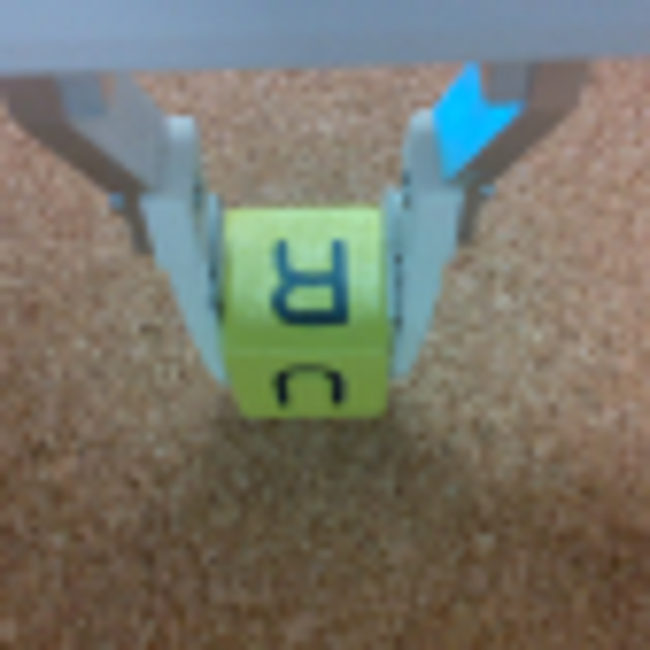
### Based on this photo, what's the distance between point (290,112) and point (321,460) (mm)?
120 mm.

### Which is closest to the camera between point (290,112) and point (321,460)?
Point (321,460).

### Tell me the distance from the viewpoint to point (259,174). [mm]
248 mm.

